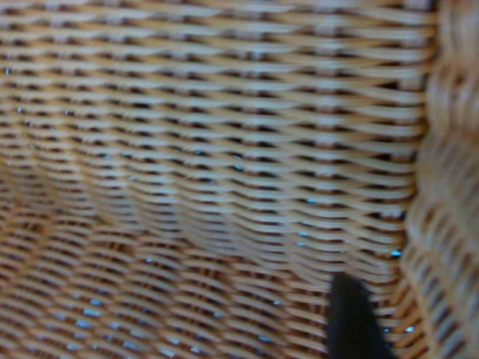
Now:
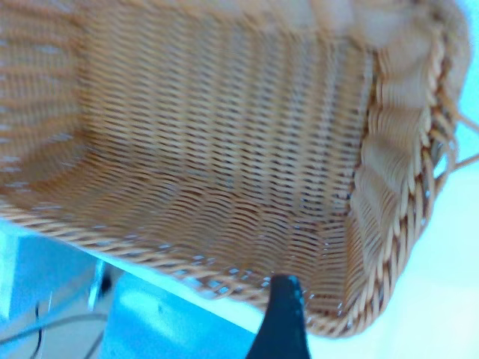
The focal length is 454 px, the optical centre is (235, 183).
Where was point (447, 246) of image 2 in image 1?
out of view
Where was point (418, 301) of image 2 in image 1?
out of view
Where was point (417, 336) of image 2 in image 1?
out of view
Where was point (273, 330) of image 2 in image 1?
on the gripper
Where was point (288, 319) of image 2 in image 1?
on the gripper
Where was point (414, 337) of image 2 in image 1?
out of view
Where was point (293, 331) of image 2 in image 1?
on the gripper
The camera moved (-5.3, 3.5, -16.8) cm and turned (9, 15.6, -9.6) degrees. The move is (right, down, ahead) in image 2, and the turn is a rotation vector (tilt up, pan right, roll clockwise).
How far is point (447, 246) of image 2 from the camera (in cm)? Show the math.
In image 1: out of view, so can't triangulate
Depth ~ 37.2 cm
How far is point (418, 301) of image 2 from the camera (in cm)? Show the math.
In image 1: out of view, so can't triangulate
Depth ~ 39.5 cm
